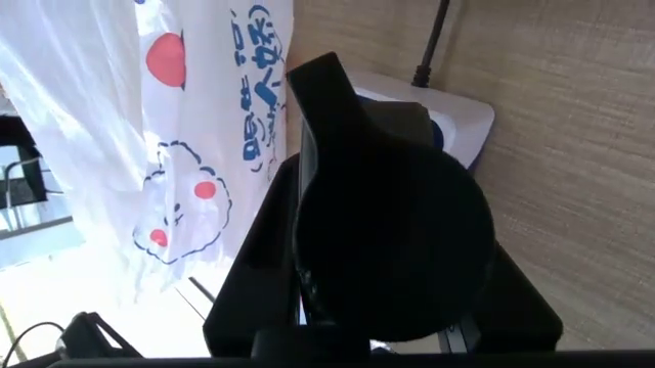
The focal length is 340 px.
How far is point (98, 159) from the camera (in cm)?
28.5
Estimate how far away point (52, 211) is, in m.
2.49
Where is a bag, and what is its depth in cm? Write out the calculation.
Pixel: (96, 55)
Edge pixels: (39, 149), (285, 149)
Size in pixels = 285 - 39 = 246 px
Real size: about 20.1 cm
Distance from the camera = focal length * real size / size in pixels = 340 * 20.1 / 246 = 27.8 cm
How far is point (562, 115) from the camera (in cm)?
17.6
